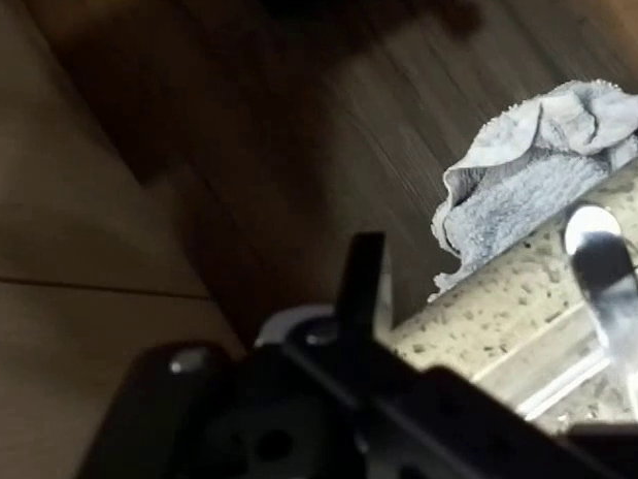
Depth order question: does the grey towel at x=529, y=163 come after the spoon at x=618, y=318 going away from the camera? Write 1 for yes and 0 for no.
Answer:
1
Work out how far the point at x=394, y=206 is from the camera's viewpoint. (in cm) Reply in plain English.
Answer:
Measured from the camera, the point at x=394, y=206 is 107.7 cm away.
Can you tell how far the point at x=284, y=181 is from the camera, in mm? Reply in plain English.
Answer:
Relative to the camera, the point at x=284, y=181 sits at a depth of 1101 mm.
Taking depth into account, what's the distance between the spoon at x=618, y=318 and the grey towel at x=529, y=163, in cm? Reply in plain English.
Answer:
The estimated distance from the grey towel at x=529, y=163 to the spoon at x=618, y=318 is 18.2 cm.
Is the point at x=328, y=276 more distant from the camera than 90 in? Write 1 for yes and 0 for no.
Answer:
0
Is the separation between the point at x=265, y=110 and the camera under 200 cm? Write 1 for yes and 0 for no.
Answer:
1
